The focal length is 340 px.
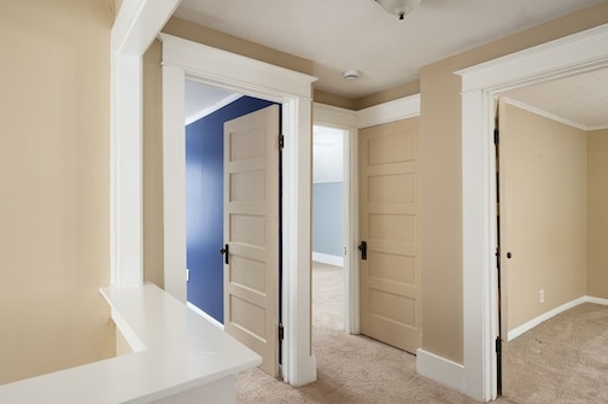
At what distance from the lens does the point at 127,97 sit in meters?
1.58

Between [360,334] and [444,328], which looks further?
[360,334]

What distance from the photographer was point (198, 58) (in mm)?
1946

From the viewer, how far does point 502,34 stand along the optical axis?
2.29m

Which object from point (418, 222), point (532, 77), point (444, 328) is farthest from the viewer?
point (418, 222)

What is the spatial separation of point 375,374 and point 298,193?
154 centimetres

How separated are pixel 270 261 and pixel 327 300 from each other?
2507 mm

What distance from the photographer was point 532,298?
13.0 feet

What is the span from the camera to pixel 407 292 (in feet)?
10.4

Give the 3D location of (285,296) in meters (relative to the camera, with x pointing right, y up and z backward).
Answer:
(-0.15, -0.69, -2.52)

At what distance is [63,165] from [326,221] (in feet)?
21.9

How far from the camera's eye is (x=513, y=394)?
2503 millimetres

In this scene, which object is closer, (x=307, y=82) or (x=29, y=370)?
(x=29, y=370)

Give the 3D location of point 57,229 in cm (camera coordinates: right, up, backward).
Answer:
(-115, -13, -148)

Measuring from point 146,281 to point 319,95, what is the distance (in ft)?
7.65

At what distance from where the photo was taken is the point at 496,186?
8.07ft

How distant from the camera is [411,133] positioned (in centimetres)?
314

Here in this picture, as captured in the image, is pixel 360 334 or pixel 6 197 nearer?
pixel 6 197

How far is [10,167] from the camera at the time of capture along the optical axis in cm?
137

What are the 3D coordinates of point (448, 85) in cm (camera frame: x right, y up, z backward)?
(103, 85, -259)

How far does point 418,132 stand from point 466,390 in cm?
201

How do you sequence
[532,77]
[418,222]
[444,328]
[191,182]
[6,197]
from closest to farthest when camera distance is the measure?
[6,197] < [532,77] < [444,328] < [418,222] < [191,182]

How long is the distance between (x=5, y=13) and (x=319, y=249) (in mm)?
7235
